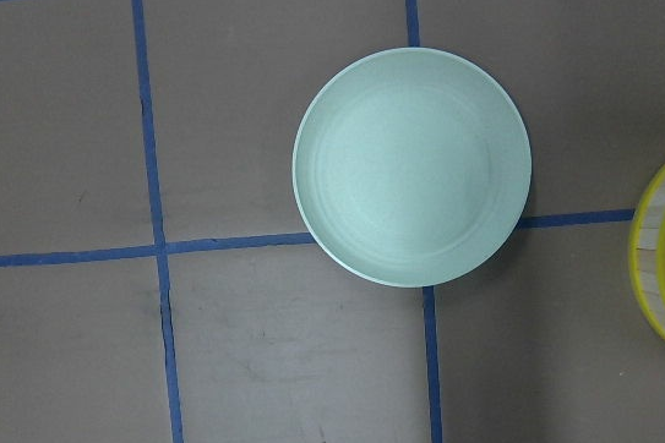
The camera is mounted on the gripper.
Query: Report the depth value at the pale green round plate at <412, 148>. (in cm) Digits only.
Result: 49.5
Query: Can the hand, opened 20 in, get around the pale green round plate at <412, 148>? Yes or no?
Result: yes
